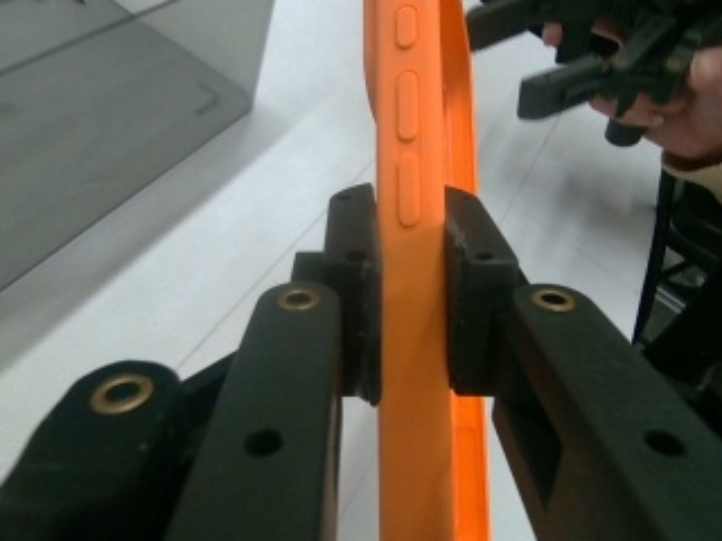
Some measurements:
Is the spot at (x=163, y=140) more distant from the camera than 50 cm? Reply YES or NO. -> NO
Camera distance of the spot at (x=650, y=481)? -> 4.6 cm
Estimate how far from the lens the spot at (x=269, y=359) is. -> 6.4 cm
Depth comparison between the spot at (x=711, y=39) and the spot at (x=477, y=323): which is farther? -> the spot at (x=711, y=39)
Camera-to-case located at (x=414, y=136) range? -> 9.6 cm
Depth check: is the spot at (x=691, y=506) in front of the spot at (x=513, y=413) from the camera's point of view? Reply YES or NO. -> YES
